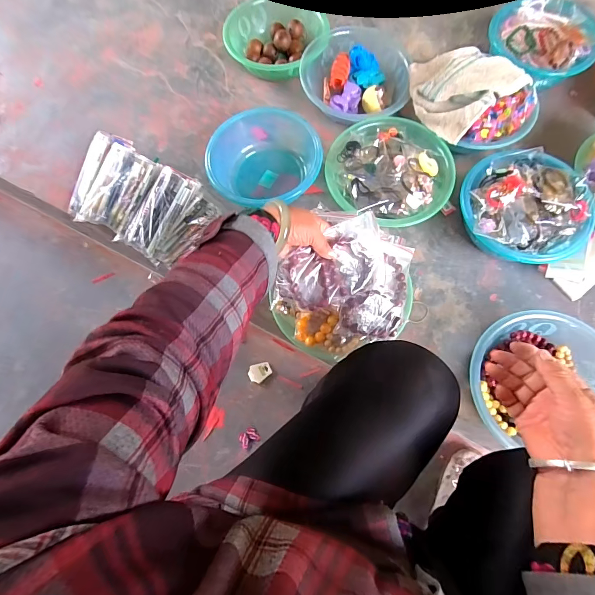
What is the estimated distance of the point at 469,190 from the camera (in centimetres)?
62.8

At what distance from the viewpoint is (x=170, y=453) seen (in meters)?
0.215

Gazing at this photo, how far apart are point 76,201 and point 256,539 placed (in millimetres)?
692

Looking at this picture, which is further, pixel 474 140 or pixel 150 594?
pixel 474 140

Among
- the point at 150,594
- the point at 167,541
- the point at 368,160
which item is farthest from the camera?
the point at 368,160

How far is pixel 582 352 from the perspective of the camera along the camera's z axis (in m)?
0.586

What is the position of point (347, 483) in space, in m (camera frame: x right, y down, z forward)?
(0.051, 0.190, 0.349)

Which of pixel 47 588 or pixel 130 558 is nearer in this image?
pixel 47 588

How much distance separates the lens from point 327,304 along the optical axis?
498 mm

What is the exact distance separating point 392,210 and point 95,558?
0.637 metres

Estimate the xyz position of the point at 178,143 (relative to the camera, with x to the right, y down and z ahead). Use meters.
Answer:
(-0.270, -0.349, 0.772)

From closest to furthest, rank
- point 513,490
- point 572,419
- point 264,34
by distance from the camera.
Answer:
point 572,419, point 513,490, point 264,34

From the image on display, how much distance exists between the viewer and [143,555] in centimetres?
16.1

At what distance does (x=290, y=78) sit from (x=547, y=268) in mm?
679

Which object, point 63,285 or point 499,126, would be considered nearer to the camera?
point 499,126

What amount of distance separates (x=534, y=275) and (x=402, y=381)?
18.41 inches

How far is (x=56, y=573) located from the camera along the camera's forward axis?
5.08 inches

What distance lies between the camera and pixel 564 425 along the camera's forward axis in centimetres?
30.5

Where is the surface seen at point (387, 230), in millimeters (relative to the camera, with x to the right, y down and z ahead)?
(184, -136, 696)

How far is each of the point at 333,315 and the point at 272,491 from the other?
0.273 meters

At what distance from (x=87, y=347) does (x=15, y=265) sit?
2.751 ft

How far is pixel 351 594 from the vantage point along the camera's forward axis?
19.3 cm

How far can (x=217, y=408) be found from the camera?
0.789m
